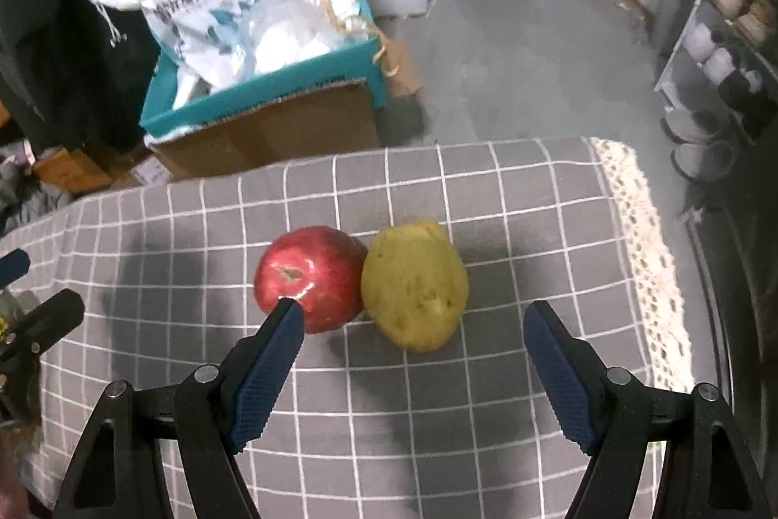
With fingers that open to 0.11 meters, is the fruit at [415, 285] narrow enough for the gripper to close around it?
Yes
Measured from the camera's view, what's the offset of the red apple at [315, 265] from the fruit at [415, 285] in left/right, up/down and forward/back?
Left: 0.056 meters, up: 0.008 meters, forward: 0.012 meters
